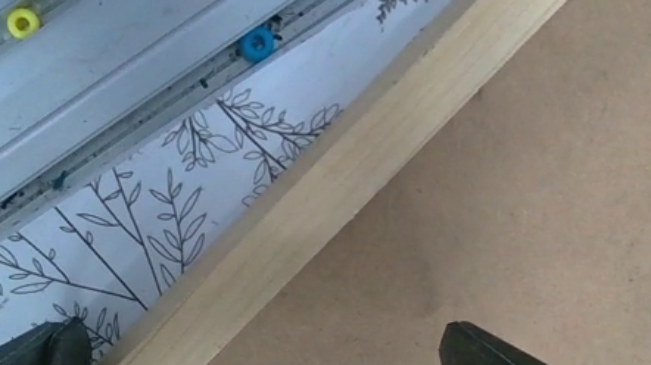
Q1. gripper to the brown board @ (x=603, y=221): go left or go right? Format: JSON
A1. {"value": "right"}

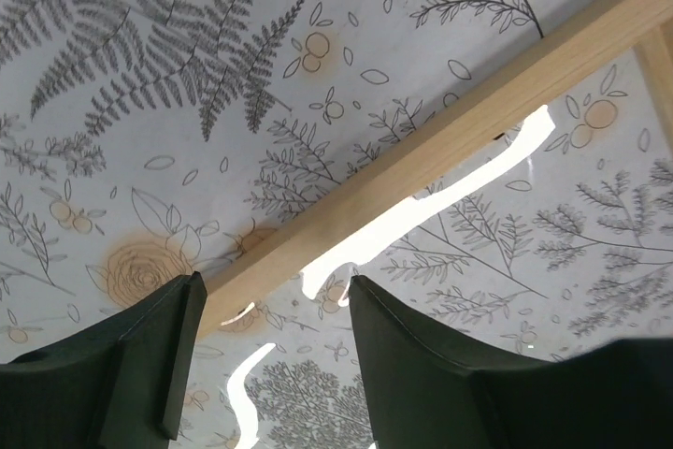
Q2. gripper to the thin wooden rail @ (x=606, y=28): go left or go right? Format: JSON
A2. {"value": "right"}

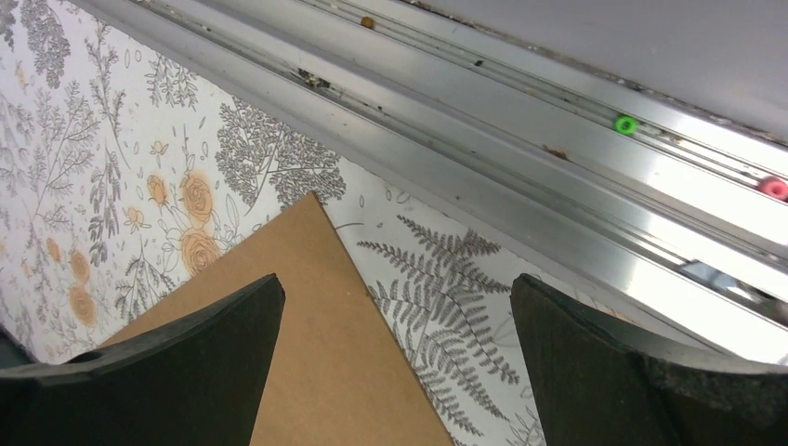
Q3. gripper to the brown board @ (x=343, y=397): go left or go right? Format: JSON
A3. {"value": "left"}

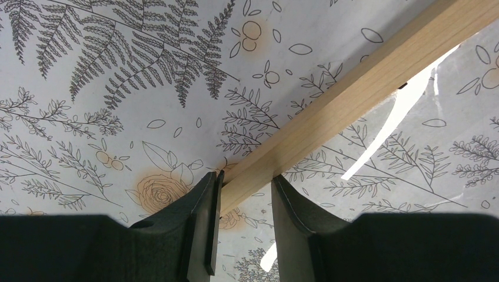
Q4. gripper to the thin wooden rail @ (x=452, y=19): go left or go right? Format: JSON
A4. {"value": "right"}

